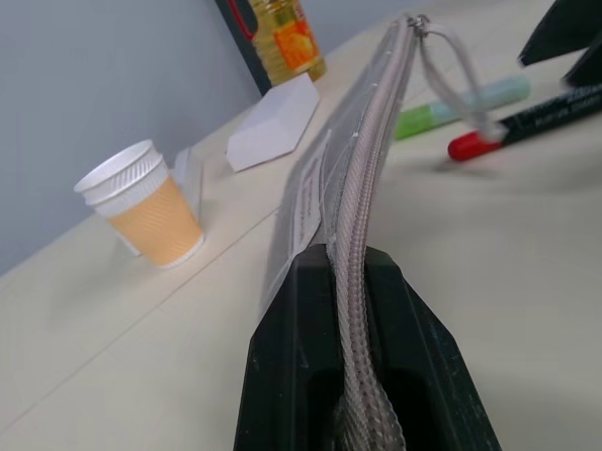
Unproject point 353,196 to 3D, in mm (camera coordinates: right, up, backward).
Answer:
(11, 6, -82)

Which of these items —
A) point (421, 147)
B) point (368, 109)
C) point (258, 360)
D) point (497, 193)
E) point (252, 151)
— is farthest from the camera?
point (252, 151)

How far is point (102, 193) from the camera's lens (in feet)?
1.022

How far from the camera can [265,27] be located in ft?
2.104

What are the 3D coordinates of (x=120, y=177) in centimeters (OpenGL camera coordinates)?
(-13.9, 3.7, -31.0)

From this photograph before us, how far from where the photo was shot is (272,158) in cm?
45.7

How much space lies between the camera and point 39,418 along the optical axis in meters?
0.259

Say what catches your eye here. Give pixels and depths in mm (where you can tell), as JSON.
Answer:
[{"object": "highlighter", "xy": [461, 102]}, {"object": "red marker", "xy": [522, 124], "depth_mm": 266}]

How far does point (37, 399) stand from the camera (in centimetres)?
27.7

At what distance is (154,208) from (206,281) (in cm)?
7.8

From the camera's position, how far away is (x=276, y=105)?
18.71 inches

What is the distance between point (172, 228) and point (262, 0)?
1.479 ft

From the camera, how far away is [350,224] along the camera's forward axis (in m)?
0.078

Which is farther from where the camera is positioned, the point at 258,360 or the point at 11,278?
the point at 11,278

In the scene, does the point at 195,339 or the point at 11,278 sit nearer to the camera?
the point at 195,339

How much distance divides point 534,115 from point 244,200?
258 millimetres

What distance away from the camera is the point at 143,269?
0.381m

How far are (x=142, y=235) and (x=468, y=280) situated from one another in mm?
258
